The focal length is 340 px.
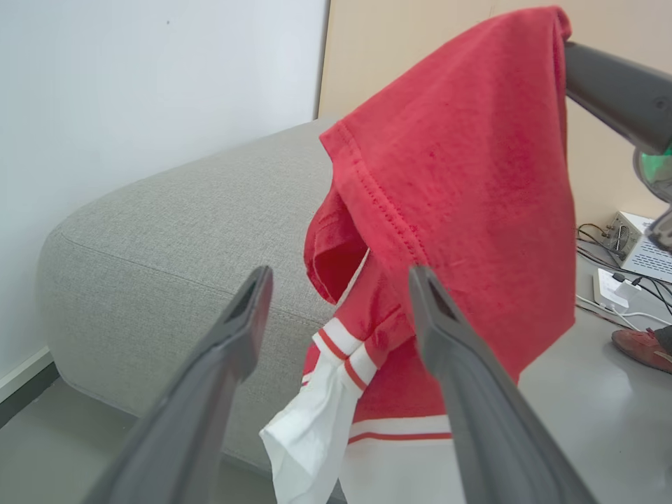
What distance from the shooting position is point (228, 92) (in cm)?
82.9

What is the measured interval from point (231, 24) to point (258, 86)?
18.8cm

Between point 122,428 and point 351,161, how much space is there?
1.790 feet

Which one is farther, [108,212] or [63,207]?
[63,207]

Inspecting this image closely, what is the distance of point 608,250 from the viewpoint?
1276 mm

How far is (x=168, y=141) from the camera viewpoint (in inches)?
26.90

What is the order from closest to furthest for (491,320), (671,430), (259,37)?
(491,320) < (671,430) < (259,37)

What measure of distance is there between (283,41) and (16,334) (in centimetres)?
96.2

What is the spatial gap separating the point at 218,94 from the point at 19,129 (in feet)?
1.47

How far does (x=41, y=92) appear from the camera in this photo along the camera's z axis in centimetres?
43.3

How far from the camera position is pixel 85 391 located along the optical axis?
0.42 m

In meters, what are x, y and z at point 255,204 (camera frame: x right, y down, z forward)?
(-0.106, -0.063, 0.455)

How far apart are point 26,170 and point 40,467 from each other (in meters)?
0.40

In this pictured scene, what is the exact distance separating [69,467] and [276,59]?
1038mm

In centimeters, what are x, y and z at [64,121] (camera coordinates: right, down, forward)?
(-38.2, -18.4, 47.2)

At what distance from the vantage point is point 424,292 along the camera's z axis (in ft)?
0.33

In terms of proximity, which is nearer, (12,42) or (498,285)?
(498,285)

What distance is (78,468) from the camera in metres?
0.43

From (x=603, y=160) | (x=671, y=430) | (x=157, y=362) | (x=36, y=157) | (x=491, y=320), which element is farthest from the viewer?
(x=603, y=160)

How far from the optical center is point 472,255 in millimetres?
144

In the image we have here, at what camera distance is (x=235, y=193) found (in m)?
0.47

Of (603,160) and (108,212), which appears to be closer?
(108,212)

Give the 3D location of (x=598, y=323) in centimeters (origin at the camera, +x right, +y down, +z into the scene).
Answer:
(72.5, 19.8, 90.9)
